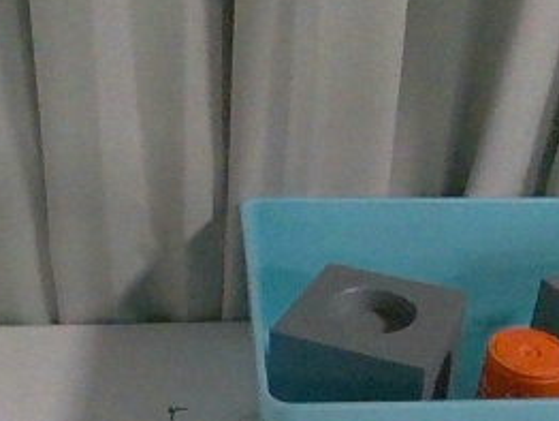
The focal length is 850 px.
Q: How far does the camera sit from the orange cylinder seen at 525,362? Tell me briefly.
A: Approximately 44.8 cm.
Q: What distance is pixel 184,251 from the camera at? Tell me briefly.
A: That's 60.0 cm.
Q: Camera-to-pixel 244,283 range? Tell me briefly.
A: 60.9 cm or so.
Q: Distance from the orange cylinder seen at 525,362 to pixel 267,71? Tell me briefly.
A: It's about 23.0 cm.
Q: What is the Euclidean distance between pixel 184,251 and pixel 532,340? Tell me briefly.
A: Estimated: 24.8 cm.
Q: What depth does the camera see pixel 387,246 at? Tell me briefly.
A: 59.7 cm, roughly.
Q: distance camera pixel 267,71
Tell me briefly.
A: It's roughly 53.4 cm from the lens.
